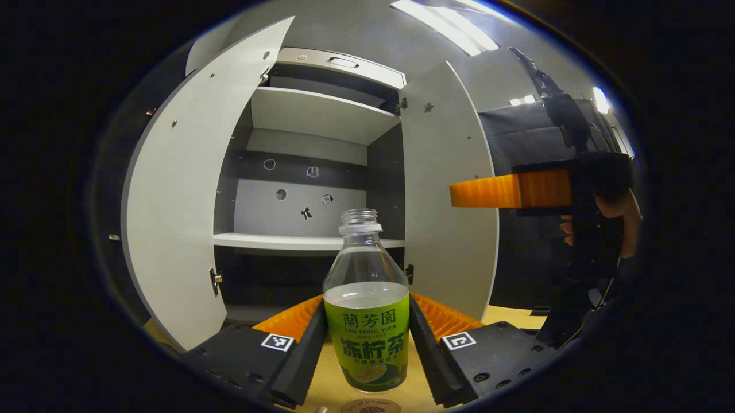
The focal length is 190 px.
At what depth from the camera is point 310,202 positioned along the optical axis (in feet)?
2.108

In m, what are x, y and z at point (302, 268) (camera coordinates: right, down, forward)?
(-0.230, 0.237, 0.592)

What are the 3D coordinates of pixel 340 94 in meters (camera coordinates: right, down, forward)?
(-0.107, -0.516, 0.593)

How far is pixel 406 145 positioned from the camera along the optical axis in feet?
1.656

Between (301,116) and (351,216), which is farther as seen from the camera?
(301,116)

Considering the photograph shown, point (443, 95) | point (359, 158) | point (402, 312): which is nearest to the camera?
point (402, 312)

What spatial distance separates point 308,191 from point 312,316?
588mm

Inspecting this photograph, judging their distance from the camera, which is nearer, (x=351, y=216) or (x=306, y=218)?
(x=351, y=216)

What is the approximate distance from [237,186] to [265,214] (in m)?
0.154

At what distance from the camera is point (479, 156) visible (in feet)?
0.966

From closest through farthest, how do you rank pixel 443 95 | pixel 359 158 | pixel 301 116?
pixel 443 95 < pixel 301 116 < pixel 359 158

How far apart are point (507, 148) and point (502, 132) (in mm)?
150

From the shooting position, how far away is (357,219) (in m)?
0.124

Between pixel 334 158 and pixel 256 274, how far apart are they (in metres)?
0.577

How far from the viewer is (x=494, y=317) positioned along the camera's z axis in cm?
42.1

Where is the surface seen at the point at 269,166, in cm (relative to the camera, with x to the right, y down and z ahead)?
(-34.9, -17.3, 57.5)

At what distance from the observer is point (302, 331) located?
0.082 meters

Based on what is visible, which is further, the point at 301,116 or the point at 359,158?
the point at 359,158

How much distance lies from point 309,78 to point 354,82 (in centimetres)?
16.6

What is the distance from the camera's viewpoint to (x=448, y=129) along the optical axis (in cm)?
36.1

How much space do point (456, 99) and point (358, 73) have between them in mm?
371

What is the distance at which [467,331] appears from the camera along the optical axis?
0.214 feet

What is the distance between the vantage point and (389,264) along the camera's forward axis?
122mm
